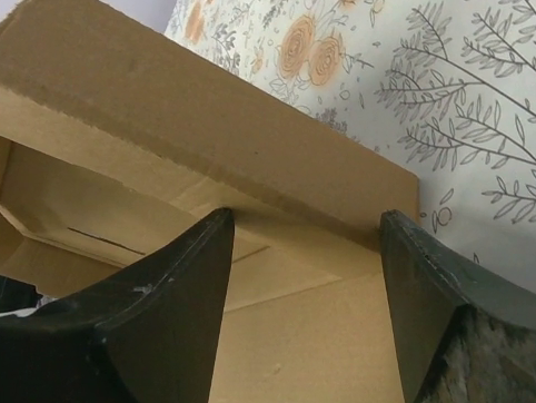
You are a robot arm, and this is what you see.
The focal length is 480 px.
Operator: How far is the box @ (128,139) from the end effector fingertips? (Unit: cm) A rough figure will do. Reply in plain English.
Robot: From the fingertips, the distance to the box @ (128,139) comes to 6 cm.
